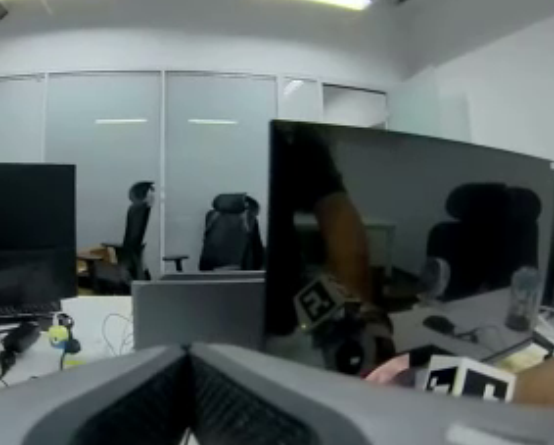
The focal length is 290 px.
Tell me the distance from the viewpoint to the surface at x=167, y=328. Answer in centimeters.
Estimated at 42.2cm.
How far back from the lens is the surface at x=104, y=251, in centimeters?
I'd estimate 218.2cm.
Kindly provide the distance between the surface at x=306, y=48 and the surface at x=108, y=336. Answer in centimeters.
They're about 330.6cm apart.
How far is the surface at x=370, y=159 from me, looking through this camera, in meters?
It's roughly 0.347m from the lens.
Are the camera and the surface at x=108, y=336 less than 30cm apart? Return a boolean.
False
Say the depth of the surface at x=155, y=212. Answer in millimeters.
Estimated at 2573mm.
